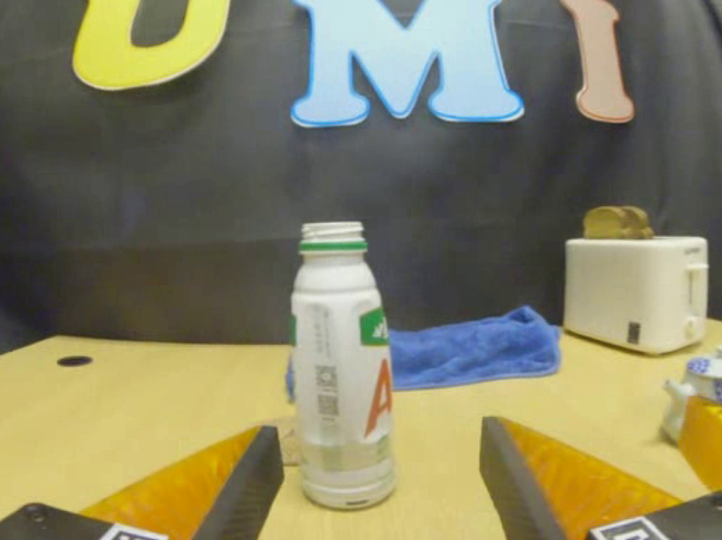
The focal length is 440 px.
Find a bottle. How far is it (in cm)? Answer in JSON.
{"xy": [340, 315], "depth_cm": 23.1}
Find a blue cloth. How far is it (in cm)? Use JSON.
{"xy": [469, 352], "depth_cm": 50.4}
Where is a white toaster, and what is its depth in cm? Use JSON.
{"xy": [635, 280], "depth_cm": 49.7}
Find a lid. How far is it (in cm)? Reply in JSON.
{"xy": [320, 234], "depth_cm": 24.0}
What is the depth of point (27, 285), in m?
0.614
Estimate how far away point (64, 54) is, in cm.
61.1
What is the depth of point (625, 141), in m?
0.730
